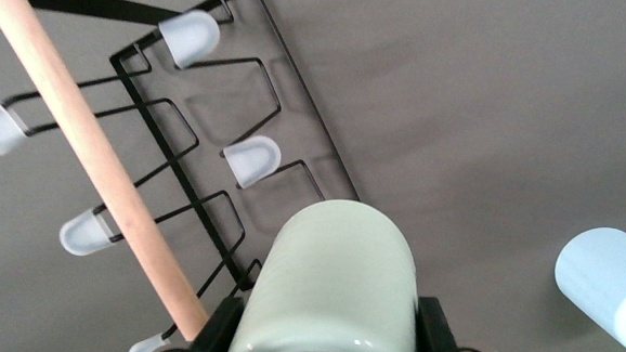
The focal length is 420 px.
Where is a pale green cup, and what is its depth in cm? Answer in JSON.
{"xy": [325, 314], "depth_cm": 11.7}
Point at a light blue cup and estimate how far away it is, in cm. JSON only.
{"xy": [625, 291], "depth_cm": 29.5}
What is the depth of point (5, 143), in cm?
20.1
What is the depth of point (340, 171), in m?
0.356
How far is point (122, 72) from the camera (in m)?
0.337
